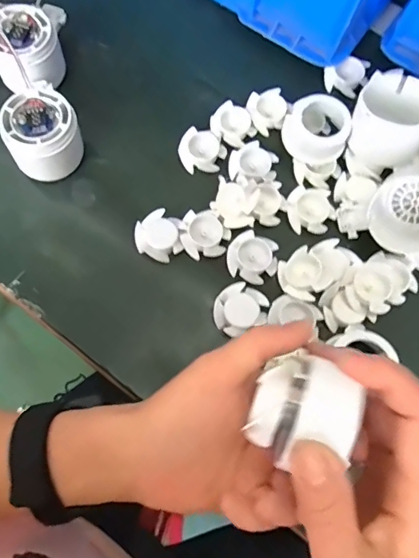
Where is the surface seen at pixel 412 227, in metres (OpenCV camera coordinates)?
(0.164, -0.043, 0.383)

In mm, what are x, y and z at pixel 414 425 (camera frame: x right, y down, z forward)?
(85, 60, 199)

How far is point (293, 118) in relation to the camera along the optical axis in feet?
1.259

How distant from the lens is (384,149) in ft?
1.230

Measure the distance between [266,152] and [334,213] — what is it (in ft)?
0.257

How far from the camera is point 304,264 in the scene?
36.8cm

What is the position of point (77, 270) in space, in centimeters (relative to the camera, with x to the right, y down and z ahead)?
(-12.4, -0.9, 41.7)

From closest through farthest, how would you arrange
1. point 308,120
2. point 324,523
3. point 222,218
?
point 324,523, point 222,218, point 308,120

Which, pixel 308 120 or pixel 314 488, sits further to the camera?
pixel 308 120

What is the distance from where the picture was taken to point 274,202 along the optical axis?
385 millimetres

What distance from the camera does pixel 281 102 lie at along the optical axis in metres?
0.415

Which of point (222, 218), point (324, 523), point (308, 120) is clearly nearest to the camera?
point (324, 523)

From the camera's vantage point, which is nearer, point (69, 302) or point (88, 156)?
point (88, 156)

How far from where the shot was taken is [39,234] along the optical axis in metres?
0.388

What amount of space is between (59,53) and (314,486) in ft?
1.249

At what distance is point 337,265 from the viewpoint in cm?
36.8

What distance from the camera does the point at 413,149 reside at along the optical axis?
372 mm

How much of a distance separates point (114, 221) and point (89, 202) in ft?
0.105

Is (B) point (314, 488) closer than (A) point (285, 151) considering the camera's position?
Yes

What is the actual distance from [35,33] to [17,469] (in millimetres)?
332

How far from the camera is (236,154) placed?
0.392 m

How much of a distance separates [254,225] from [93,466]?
226mm

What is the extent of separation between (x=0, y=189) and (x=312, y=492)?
382 mm
